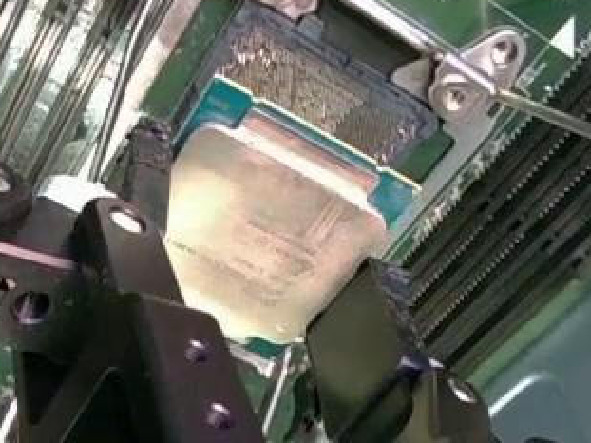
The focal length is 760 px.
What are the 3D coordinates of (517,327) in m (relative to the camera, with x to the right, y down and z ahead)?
(0.058, 0.029, 0.208)

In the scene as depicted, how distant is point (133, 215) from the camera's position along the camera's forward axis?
0.367 feet

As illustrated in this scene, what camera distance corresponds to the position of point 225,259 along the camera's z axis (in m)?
0.15

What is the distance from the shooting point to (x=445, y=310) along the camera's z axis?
0.20 meters

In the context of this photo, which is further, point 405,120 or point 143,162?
point 405,120

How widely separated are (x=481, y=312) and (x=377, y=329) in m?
0.07

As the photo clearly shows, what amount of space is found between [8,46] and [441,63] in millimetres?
91

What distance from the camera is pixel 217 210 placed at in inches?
5.64

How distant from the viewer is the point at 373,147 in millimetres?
177

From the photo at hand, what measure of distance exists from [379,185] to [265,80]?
0.120ft

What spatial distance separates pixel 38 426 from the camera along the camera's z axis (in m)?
0.10

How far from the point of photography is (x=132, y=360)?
0.08 m

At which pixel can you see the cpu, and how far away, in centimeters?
[285, 217], 14.5 centimeters

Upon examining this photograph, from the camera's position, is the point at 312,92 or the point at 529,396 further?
the point at 529,396

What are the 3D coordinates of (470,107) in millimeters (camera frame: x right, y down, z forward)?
(37, -24, 171)

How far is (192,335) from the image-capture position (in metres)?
0.09

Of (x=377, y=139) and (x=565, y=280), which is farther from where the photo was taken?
(x=565, y=280)
